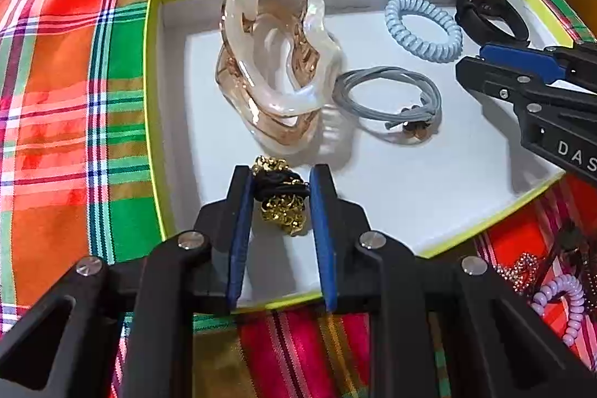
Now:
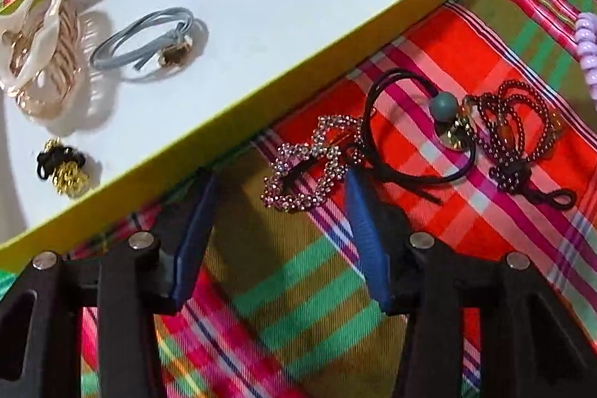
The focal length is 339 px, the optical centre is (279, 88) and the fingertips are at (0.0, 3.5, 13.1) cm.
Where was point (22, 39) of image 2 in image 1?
[250, 27]
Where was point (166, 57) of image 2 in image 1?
[412, 125]
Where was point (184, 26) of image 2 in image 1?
[435, 102]
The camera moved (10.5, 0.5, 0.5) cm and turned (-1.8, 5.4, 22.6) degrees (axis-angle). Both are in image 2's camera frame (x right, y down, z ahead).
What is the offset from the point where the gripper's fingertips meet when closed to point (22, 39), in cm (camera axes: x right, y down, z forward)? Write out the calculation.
In image 1: (250, 27)
Lens distortion: too large to triangulate
Depth ≈ 14.5 cm
Right of the camera ≈ -14.1 cm
Down from the camera ≈ -2.7 cm
From the fingertips = (right, down, depth) - fingertips = (-14.1, -2.7, 14.5) - (0.0, 3.5, 13.1) = (-14.1, -6.2, 1.4) cm
Would the fingertips close on that exact spot? no
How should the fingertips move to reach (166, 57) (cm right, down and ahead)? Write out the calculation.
In image 1: (412, 125)
Lens distortion: small
Corrected for the turn = (412, 125) rotated by (1.8, -5.4, -22.6) degrees = (379, 67)
Shift in x = 379 - 166 = 213 px
Pixels from centre = 379 - 279 = 100 px
Depth = (focal length · move right - pixels from centre · move ahead) / shift = (339 · 10.5 - 100 · 0.5) / 213 = (3559.5 - 50) / 213 = 3509.5 / 213 = 16.5 cm
Right of the camera ≈ -5.8 cm
Down from the camera ≈ -1.6 cm
From the fingertips = (right, down, depth) - fingertips = (-5.8, -1.6, 16.5) - (0.0, 3.5, 13.1) = (-5.8, -5.1, 3.4) cm
Would the fingertips close on that exact spot? no
